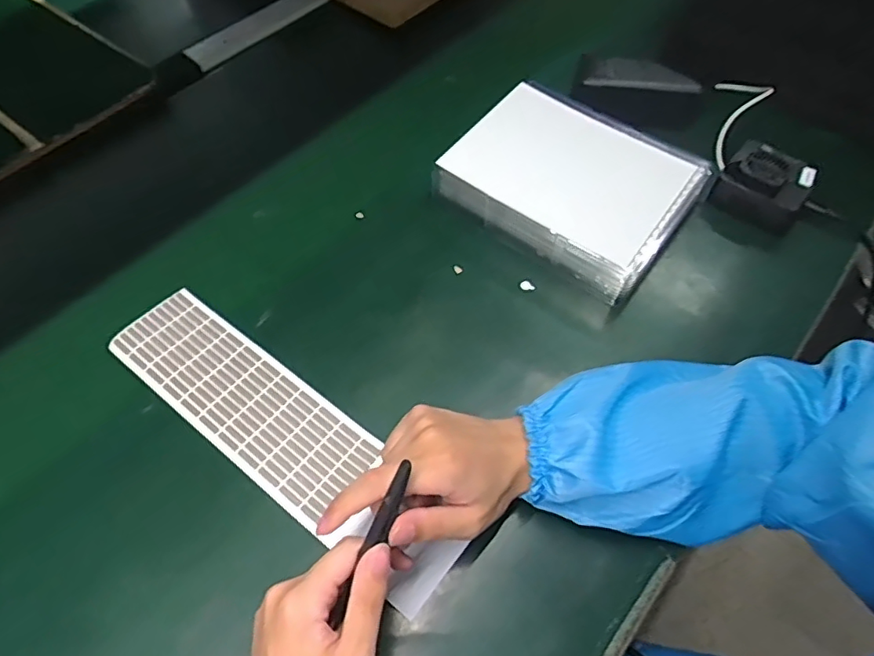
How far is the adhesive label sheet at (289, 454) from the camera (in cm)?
44.0
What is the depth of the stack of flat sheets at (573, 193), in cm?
55.7
